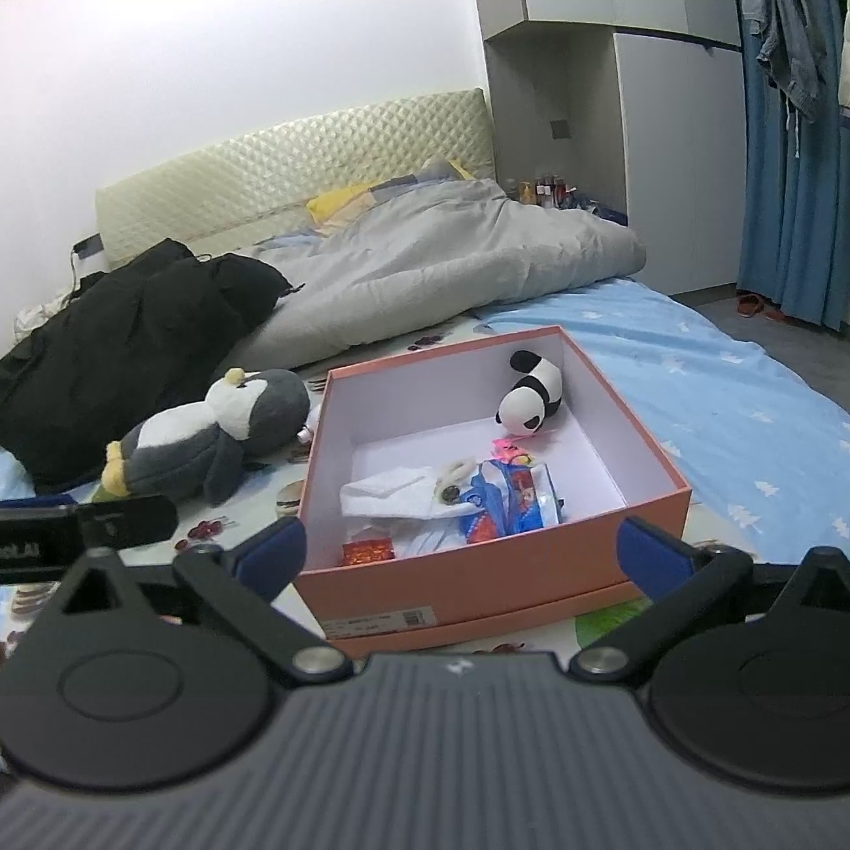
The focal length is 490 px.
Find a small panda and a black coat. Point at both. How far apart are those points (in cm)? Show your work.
Small panda: pixel (536, 397), depth ≈ 58.7 cm
Black coat: pixel (140, 343), depth ≈ 70.8 cm
Gap across the image ≈ 65.8 cm
Depth gap = 70.8 − 58.7 = 12.1 cm
Total distance = √(gap across the image² + depth gap²) = √(65.8² + 12.1²) = 66.9 cm
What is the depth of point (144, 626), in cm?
5.5
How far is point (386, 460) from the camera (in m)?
0.63
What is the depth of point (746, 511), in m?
0.45
